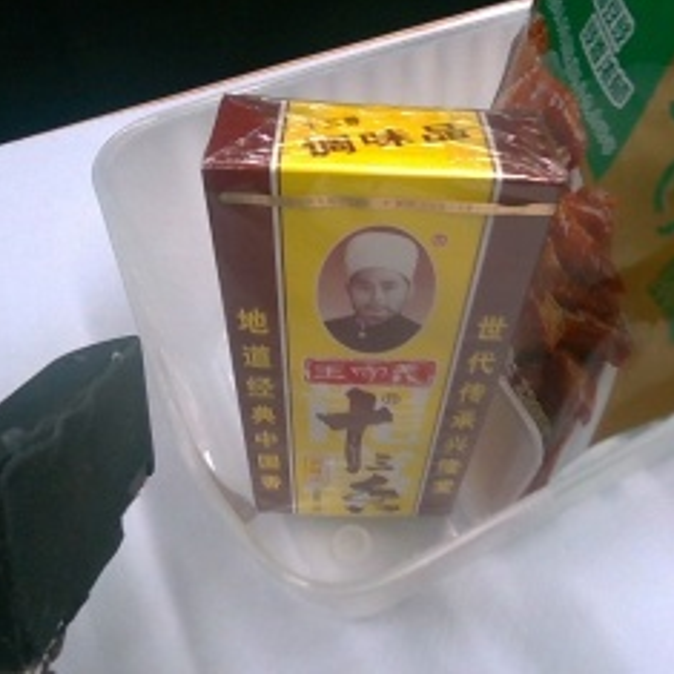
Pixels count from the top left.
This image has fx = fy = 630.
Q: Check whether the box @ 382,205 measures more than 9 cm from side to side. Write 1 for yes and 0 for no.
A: 0
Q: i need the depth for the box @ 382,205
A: around 10.4 cm
